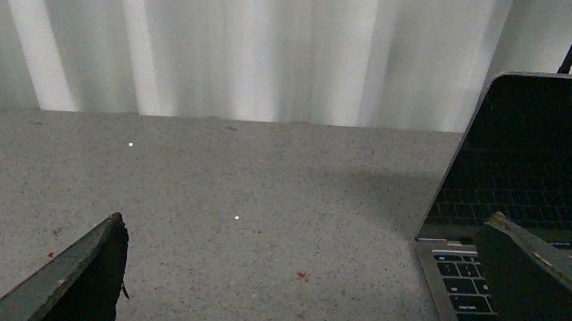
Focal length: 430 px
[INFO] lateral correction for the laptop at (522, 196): right
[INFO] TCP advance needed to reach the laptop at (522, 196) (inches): 8.7
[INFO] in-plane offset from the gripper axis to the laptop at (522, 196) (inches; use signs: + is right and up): [8.6, -6.4]
